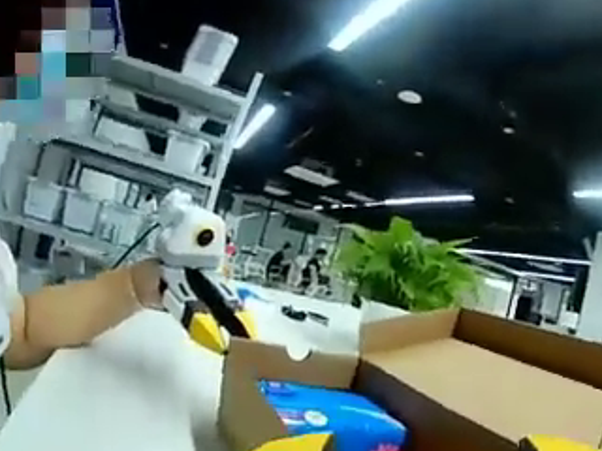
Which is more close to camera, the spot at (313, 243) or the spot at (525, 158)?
the spot at (525, 158)
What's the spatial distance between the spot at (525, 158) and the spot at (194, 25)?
approximately 3.68 metres
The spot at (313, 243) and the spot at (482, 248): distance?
approximately 2.46 metres
